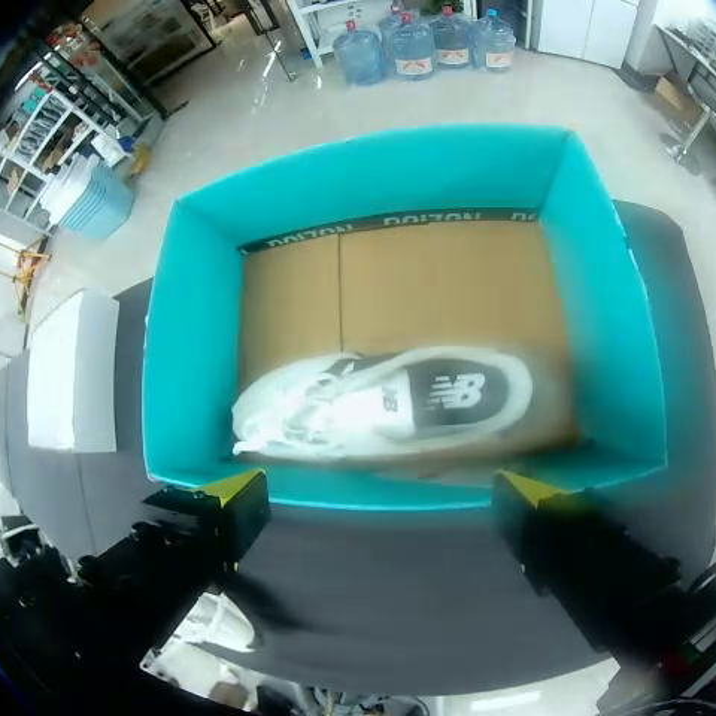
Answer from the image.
Q1. The teal shoebox: which way does the shoe have to move to get there, right or left?
[A] left
[B] right
A1. [B]

Q2. In the image, should the shoe move up or down to reach the teal shoebox?
[A] up
[B] down
A2. [A]

Q3. Quick one: the shoe narrower than 0.04 m?
[A] No
[B] Yes
A3. [A]

